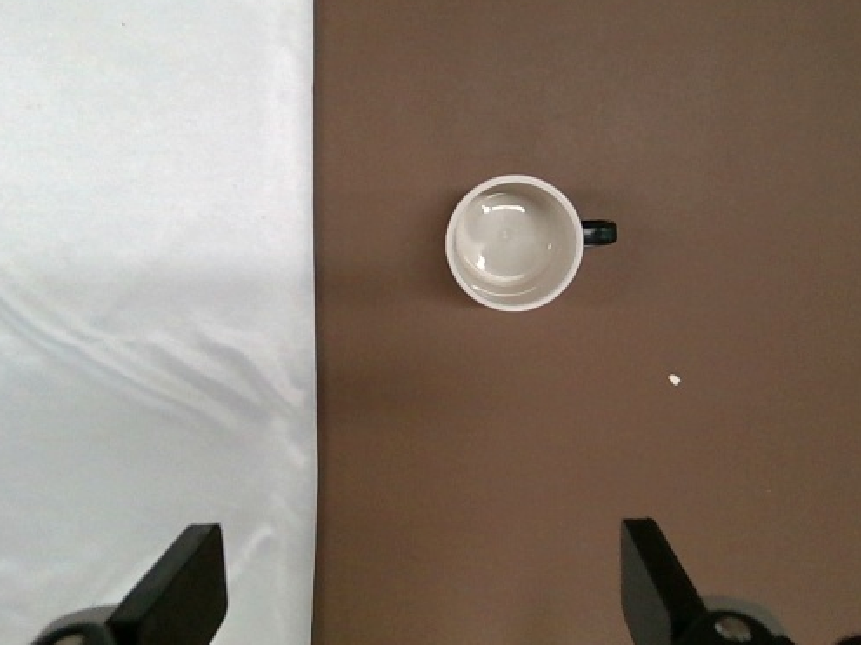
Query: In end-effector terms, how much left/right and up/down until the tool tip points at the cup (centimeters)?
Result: Right 5.3 centimeters / up 5.6 centimeters
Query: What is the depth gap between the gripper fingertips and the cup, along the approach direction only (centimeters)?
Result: About 38.2 centimeters
